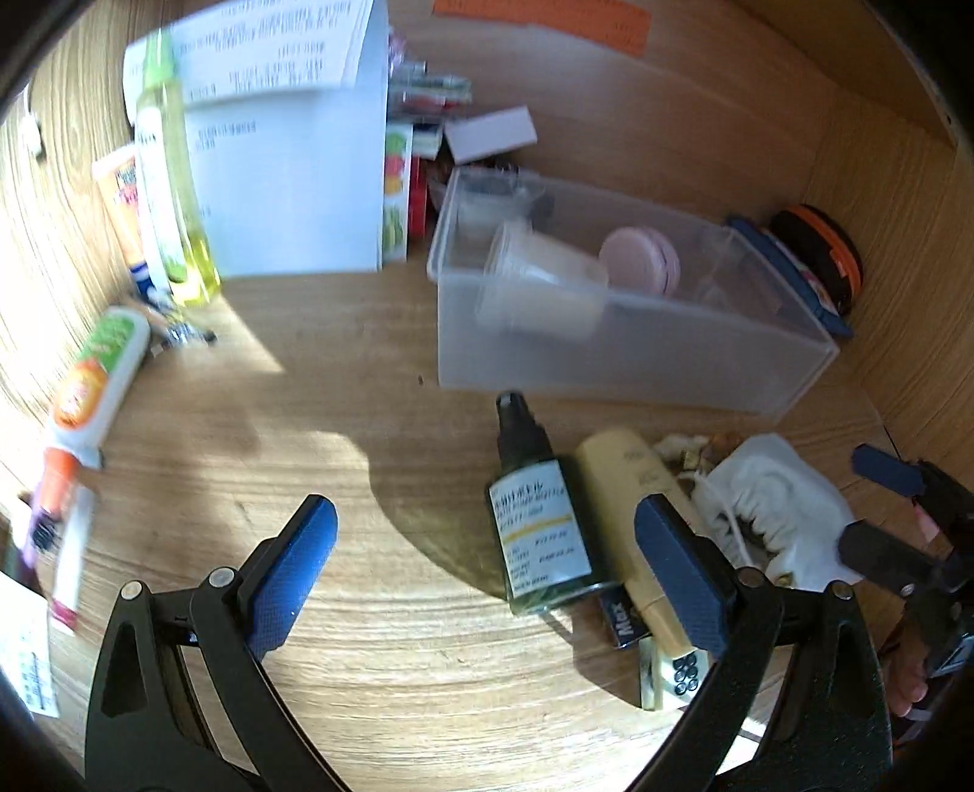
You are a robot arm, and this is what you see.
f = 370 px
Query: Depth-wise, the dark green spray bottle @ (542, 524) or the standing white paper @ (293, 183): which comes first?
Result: the dark green spray bottle
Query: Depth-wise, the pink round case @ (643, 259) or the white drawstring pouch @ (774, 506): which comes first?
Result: the white drawstring pouch
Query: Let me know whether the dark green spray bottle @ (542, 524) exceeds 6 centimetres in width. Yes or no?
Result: no
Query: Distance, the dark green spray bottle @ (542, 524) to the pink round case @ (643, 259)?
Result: 204 millimetres
